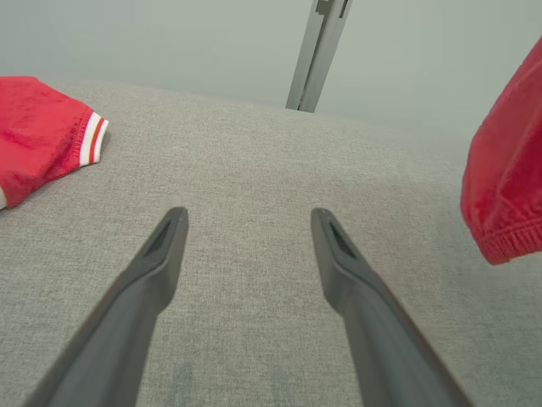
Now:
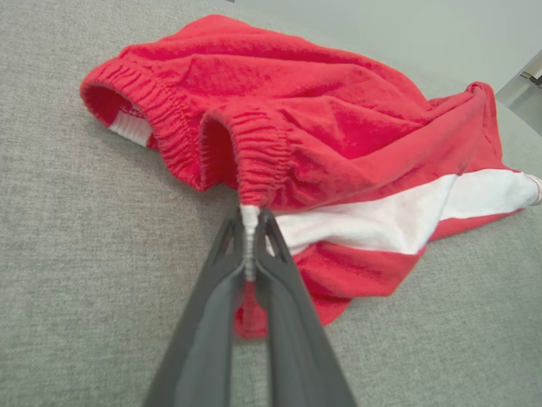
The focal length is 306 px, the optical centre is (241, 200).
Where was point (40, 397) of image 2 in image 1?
[259, 401]
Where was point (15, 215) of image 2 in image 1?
[228, 286]
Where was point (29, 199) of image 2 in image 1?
[233, 276]
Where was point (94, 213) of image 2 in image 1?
[270, 286]
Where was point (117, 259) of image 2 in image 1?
[289, 317]
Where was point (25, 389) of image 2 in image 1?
[250, 395]
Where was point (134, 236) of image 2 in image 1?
[297, 302]
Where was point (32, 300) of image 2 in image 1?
[246, 340]
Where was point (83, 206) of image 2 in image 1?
[263, 281]
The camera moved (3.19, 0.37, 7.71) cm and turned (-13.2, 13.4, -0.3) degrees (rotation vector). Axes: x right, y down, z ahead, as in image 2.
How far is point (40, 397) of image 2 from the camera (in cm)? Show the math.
Match in image 1: (259, 401)
Lens distortion: too large to triangulate
Depth by eye ≈ 8.8 cm
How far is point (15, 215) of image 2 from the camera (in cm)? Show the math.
Match in image 1: (228, 286)
Lens distortion: too large to triangulate
Depth by eye ≈ 11.2 cm
